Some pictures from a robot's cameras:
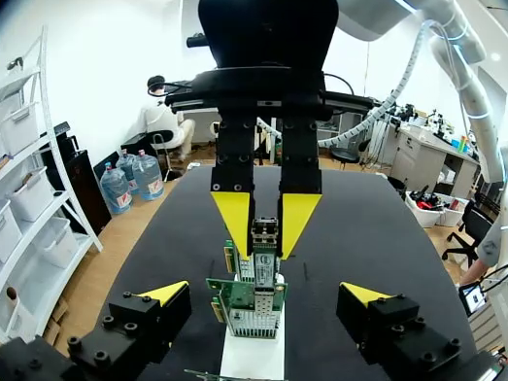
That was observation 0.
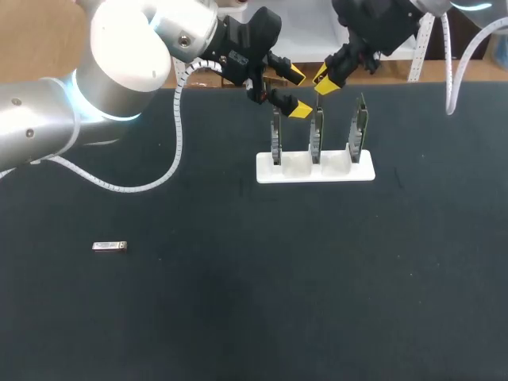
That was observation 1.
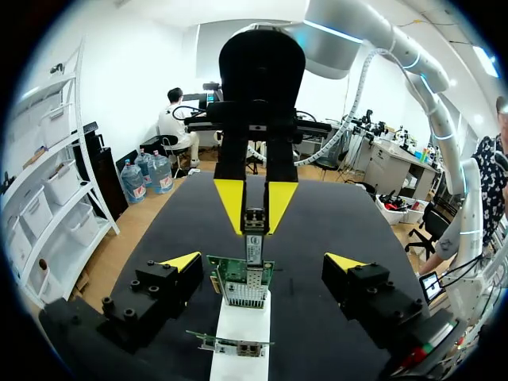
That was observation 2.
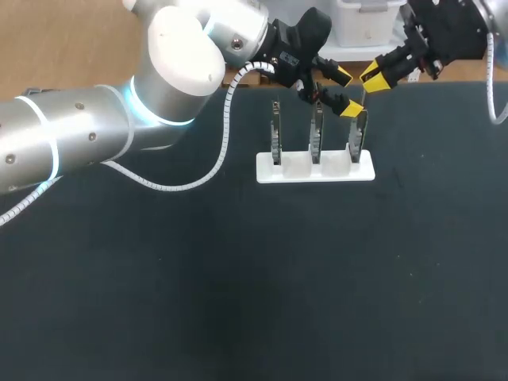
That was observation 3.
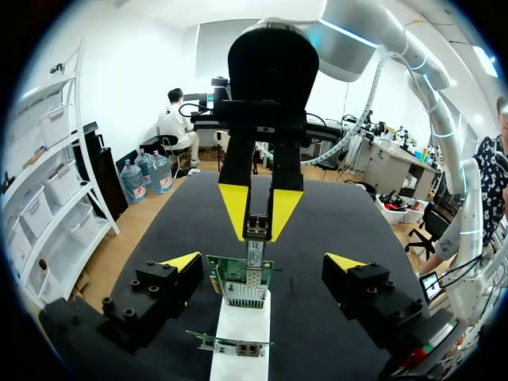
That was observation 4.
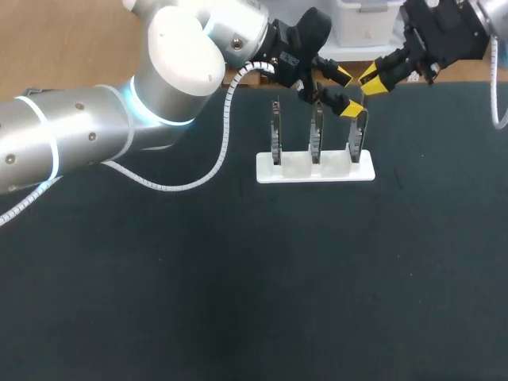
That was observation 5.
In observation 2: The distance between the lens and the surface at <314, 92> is 8ft.
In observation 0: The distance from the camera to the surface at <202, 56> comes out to 8ft.
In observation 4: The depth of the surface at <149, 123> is 6ft.
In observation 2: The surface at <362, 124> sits 6ft from the camera.
